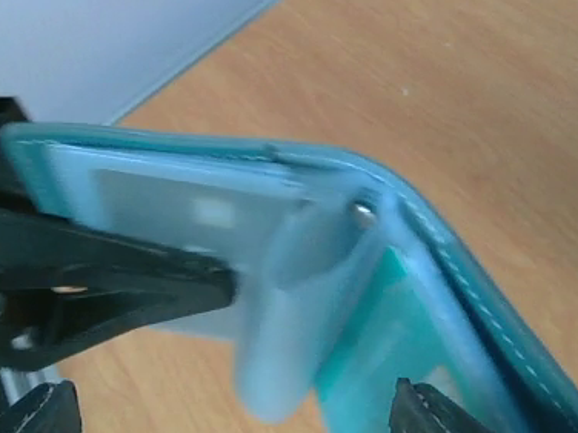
Question: what depth is pixel 252,338 at
Round it. Tell me briefly.
Answer: About 16 cm.

Question: Camera distance of pixel 362,261? Round it. Tell me briefly.
Answer: It's 13 cm away.

Question: How much distance separates the camera from pixel 368,263? Round it. Tell me briefly.
Answer: Roughly 13 cm.

Question: Could you tell me how far apart pixel 368,263 and pixel 426,65 really are? Round it. Tell me briefly.
Answer: ~46 cm

Question: Identify whichever of pixel 426,65 and pixel 156,22 lies farther from the camera. Tell me briefly.
Answer: That would be pixel 156,22.

Question: What's the distance from my viewpoint to pixel 521,372? Round it. Tell me briefly.
Answer: Depth: 11 cm.

